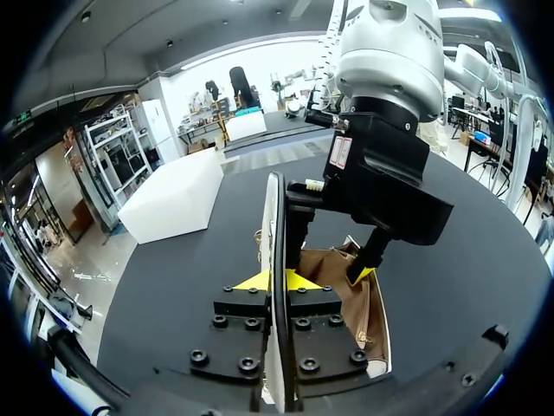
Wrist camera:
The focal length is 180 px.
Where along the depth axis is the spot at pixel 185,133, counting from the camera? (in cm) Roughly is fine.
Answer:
479 centimetres.
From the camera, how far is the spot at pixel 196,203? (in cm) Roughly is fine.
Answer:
49 centimetres.
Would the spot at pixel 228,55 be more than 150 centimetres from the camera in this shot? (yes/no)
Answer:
Yes.
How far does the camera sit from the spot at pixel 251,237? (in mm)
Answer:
455 millimetres.
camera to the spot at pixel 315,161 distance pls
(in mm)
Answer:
742 millimetres.
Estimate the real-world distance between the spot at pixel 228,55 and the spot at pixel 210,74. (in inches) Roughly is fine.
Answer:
30 inches.
